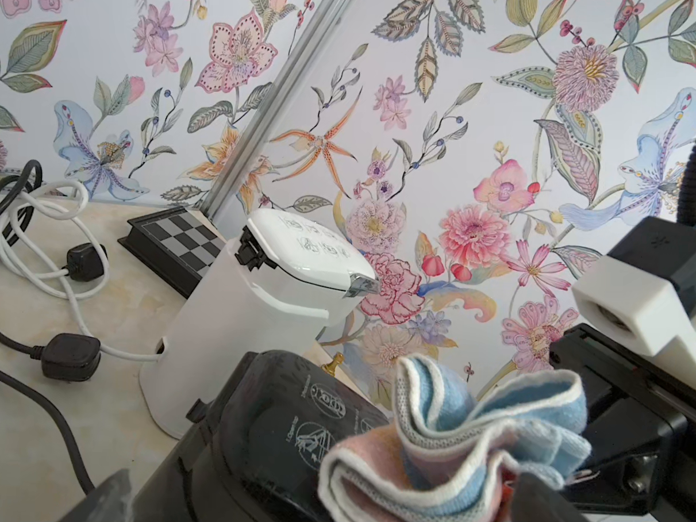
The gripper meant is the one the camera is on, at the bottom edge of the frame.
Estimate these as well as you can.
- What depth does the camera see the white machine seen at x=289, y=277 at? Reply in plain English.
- About 35.3 centimeters from the camera.
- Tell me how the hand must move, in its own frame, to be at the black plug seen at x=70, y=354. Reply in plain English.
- It's 23.8 centimeters left, 13.6 centimeters down and 23.2 centimeters forward.
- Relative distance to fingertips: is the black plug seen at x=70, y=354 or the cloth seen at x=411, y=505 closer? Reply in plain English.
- That would be the cloth.
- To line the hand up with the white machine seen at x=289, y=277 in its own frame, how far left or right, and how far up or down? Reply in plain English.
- Go 3.2 centimeters left and 7.1 centimeters down.
